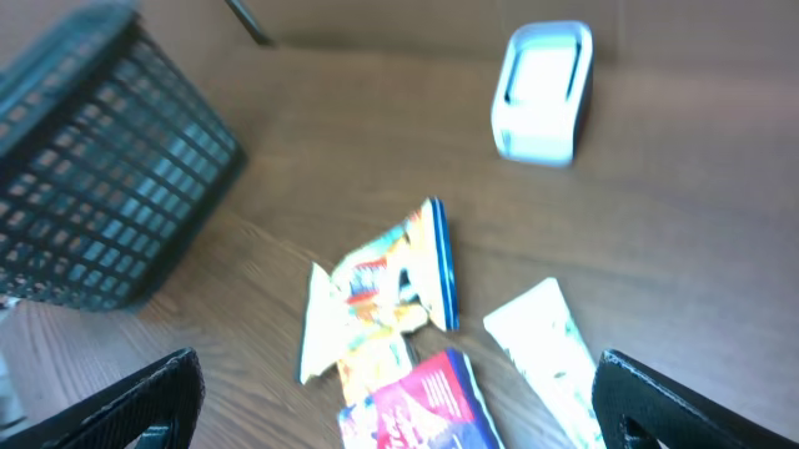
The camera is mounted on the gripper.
(1) To keep clear of the Pantene tube seen at (531, 326), should the operator jog the gripper to the left or right, as seen in the camera image?
Solution: left
(2) The small white box seen at (542, 95) gets reached by a sideways scan starting at the image centre if the scan goes which way, right or left?
Solution: right
(3) If the camera swivels sideways, in which direction, left or right, is the small white box seen at (542, 95) lost before it is ever centred?
Solution: left
